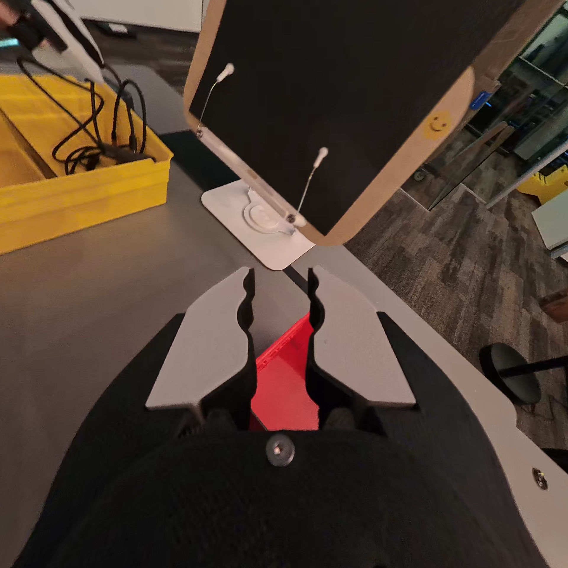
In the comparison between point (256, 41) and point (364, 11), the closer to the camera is point (364, 11).
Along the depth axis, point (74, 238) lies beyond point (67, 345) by 7 cm.
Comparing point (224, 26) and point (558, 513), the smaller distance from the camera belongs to point (224, 26).
